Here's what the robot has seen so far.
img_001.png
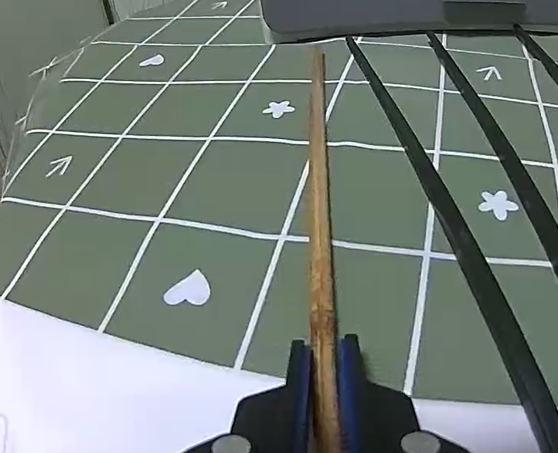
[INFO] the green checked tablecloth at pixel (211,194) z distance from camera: 18.1 cm
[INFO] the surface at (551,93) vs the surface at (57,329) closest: the surface at (57,329)
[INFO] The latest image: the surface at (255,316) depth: 13.9 cm
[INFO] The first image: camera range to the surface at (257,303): 14.2 cm
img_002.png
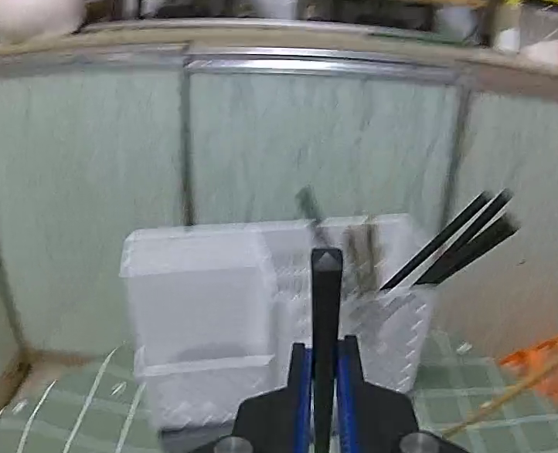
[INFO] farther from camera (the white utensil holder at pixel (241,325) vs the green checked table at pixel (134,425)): the green checked table
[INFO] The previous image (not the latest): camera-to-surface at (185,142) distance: 20.8 cm
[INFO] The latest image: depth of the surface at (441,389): 47.2 cm
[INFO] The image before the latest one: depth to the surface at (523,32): 24.3 cm
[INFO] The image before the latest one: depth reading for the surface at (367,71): 22.9 cm
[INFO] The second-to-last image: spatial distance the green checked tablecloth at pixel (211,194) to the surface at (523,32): 21.1 cm
